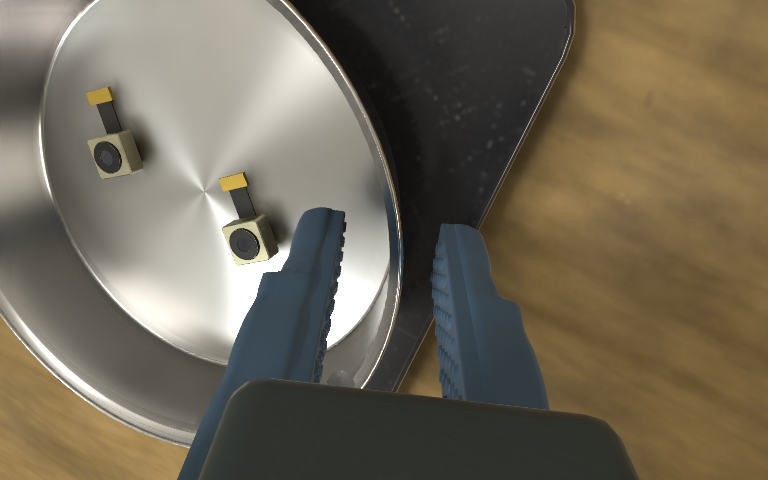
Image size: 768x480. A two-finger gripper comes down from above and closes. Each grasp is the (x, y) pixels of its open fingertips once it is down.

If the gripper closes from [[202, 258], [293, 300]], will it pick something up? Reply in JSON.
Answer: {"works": false, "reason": "slips"}

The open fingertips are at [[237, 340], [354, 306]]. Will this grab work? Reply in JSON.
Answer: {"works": false, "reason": "misses"}

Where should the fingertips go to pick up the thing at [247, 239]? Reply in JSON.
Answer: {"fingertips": [[210, 245], [305, 225]]}

